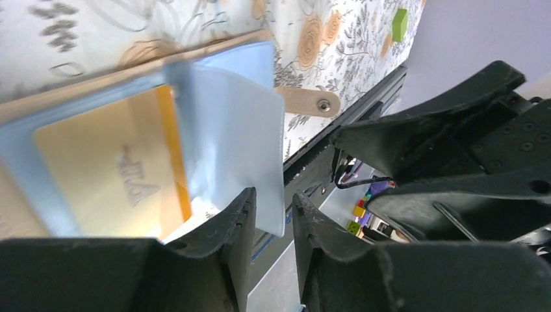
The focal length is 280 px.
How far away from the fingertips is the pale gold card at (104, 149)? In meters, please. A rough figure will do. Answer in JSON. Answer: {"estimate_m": 0.08}
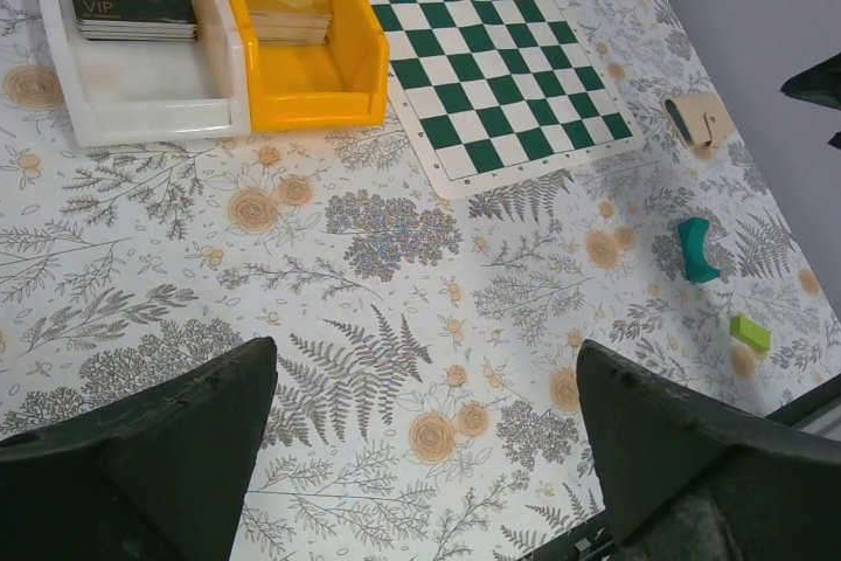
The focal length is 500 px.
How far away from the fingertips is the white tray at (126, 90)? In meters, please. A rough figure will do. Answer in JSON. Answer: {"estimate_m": 0.39}
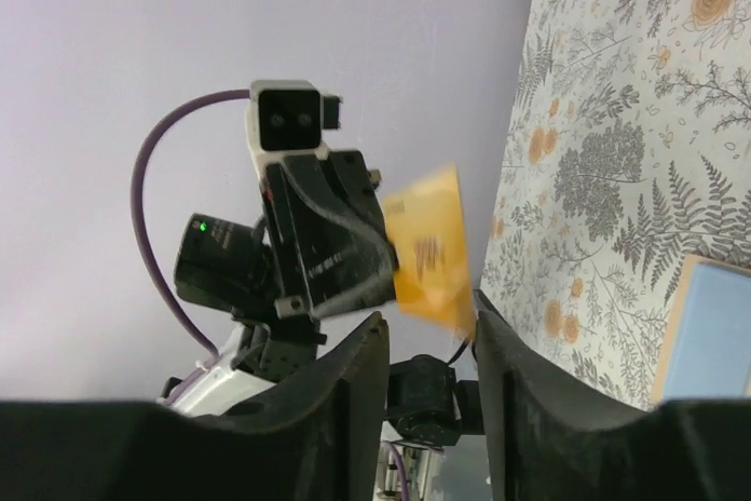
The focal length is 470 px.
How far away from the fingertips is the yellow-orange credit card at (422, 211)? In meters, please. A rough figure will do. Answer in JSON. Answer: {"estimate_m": 0.07}
